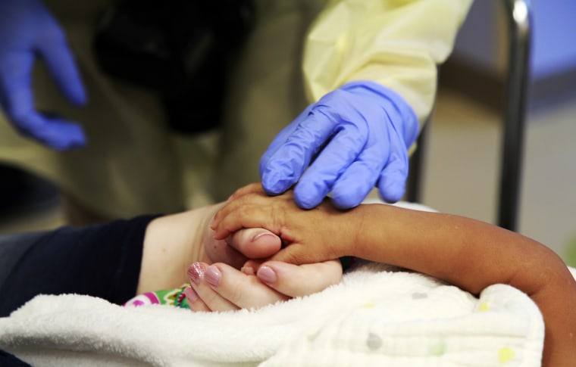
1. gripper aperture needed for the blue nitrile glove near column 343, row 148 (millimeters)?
roughly 95 mm
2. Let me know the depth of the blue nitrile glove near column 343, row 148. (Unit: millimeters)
roughly 882 mm
